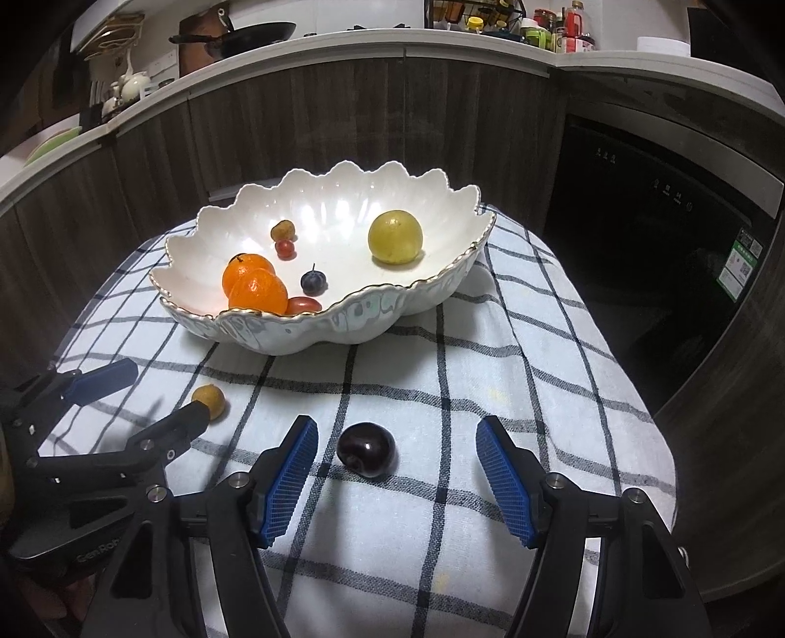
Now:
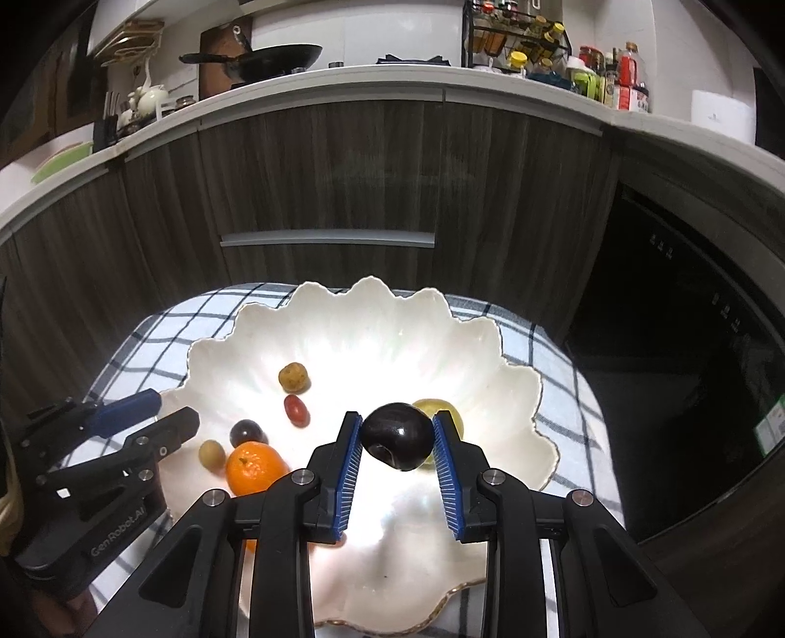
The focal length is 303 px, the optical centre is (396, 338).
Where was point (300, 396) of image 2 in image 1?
[289, 240]
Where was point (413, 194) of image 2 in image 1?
[382, 137]
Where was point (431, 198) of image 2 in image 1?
[398, 138]
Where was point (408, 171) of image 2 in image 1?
[377, 117]
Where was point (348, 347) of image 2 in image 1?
[328, 212]
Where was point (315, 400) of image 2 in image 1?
[300, 246]
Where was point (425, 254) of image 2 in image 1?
hidden
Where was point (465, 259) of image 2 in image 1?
hidden
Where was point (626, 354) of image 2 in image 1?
[590, 260]
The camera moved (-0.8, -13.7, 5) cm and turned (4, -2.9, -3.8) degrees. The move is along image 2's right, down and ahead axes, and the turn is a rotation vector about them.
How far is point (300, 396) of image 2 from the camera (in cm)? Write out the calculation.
Match in image 1: (289, 240)
Lens distortion: too large to triangulate
Estimated depth ≈ 26.1 cm
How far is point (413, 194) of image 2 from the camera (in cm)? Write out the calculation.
Match in image 1: (382, 137)
Lens distortion: too large to triangulate
Estimated depth ≈ 61.0 cm
